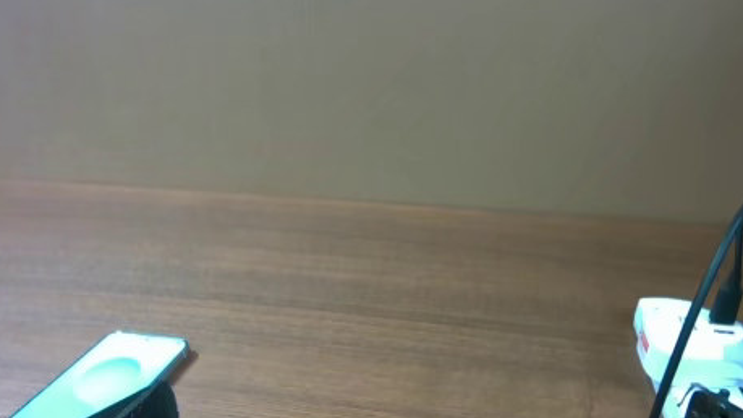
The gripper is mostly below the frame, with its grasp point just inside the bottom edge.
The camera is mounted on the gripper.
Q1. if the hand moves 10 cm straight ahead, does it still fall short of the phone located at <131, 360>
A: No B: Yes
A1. B

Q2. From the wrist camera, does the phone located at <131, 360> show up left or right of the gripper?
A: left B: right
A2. A

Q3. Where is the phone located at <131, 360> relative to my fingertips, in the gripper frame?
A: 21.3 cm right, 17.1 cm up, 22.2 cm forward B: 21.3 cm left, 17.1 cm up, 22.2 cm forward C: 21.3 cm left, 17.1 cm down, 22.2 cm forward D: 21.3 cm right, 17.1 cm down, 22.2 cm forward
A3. C

